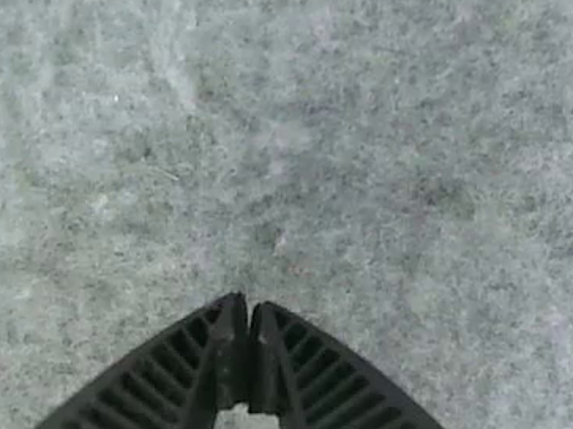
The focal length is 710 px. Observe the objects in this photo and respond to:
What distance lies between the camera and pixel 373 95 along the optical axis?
16.2 cm

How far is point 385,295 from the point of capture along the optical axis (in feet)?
0.540

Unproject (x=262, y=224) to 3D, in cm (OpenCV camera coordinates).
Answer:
(-0.5, 0.2, 16.0)

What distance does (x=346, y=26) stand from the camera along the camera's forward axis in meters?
0.161

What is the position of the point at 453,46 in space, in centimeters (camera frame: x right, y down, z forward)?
(3.8, -3.9, 16.4)

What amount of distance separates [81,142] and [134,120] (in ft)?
0.041

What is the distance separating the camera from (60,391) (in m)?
0.156

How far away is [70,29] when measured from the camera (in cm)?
15.4

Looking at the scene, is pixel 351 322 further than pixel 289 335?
Yes

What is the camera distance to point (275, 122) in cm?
16.0

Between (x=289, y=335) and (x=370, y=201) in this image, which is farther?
(x=370, y=201)

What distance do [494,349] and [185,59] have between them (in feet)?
0.318

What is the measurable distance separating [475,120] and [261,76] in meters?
0.051

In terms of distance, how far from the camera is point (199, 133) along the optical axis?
0.158 m

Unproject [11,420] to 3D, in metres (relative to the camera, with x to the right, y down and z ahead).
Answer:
(-0.059, 0.044, 0.155)

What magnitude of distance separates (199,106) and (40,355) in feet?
0.211

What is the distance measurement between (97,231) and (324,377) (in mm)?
70

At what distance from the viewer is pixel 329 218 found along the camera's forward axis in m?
0.162

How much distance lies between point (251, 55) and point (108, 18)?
0.105 feet

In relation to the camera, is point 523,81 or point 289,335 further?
point 523,81

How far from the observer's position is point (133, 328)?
0.158 meters
